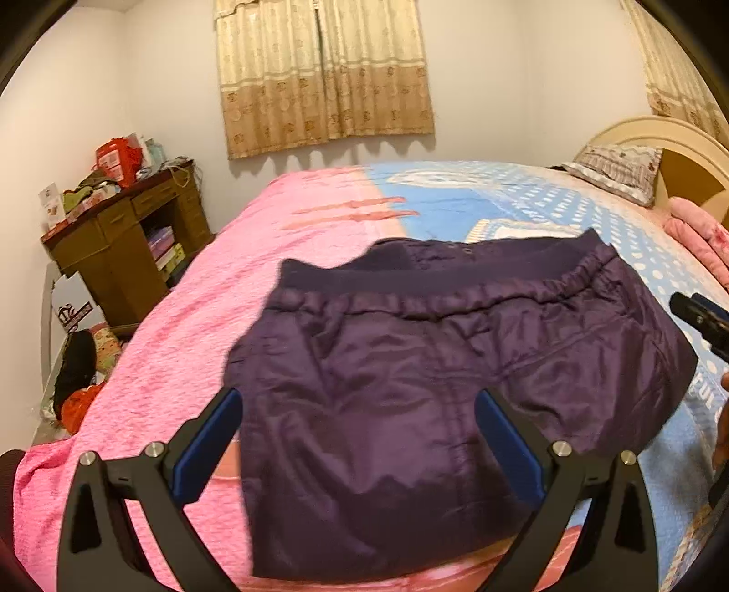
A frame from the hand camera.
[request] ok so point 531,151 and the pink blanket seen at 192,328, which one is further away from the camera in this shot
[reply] point 531,151
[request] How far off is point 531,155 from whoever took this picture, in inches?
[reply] 71.5
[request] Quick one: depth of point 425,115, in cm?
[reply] 163.9
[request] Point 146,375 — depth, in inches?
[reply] 9.6
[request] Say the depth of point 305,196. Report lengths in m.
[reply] 0.743
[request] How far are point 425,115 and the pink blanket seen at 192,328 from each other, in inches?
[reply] 83.6
